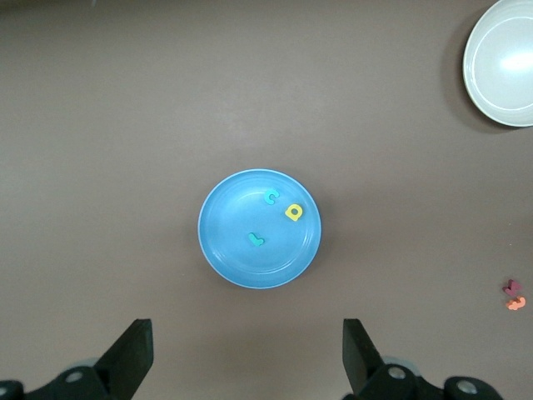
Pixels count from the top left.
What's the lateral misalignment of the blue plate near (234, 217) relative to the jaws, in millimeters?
48 mm left.
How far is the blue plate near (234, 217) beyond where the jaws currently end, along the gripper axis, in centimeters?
The blue plate near (234, 217): 37.1 cm.
